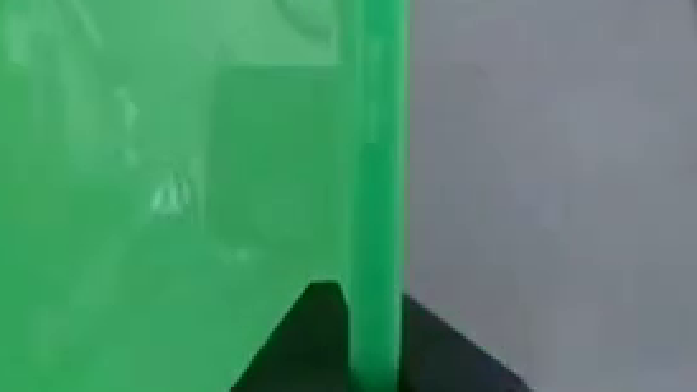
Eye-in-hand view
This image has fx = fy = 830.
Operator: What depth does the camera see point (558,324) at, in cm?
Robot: around 119.9cm
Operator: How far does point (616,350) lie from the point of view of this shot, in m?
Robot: around 1.221m
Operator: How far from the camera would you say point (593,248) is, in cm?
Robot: around 125.3cm
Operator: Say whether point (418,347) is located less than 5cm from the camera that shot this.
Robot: no
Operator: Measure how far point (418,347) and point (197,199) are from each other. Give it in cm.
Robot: around 10.7cm
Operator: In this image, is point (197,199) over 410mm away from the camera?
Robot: no
